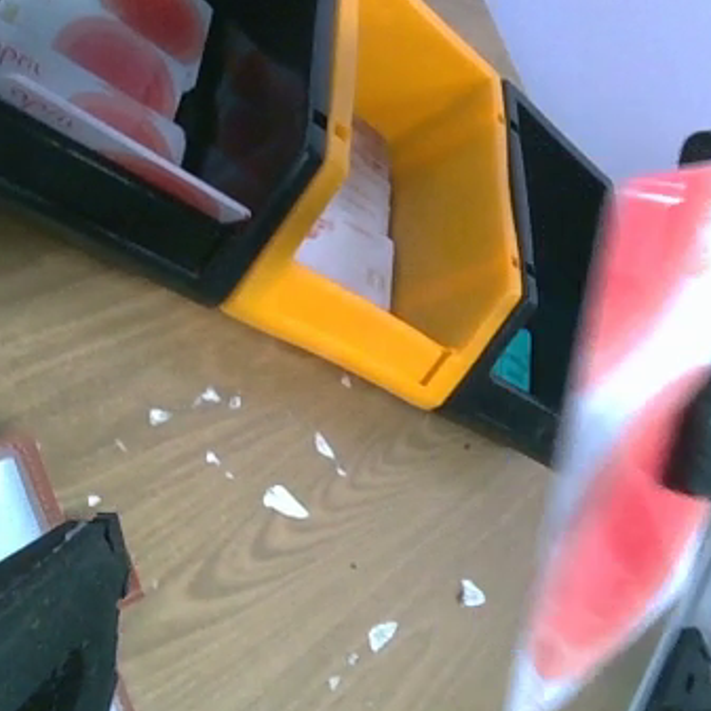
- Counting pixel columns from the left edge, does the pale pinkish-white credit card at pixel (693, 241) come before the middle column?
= no
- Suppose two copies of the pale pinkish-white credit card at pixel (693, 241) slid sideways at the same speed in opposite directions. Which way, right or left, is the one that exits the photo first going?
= right
